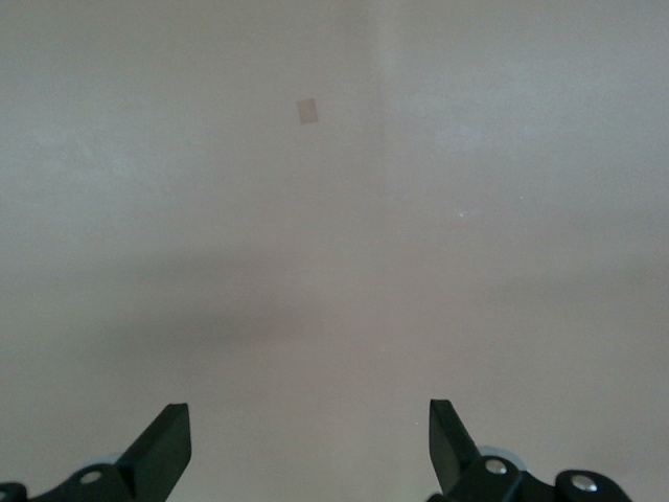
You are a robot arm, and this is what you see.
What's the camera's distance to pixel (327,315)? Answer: 22.7 in
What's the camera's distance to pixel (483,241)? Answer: 21.9 in
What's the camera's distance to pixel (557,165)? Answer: 21.1 in
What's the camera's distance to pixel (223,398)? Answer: 23.6 in
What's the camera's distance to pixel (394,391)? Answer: 23.6 in
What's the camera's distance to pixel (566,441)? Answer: 24.2 in
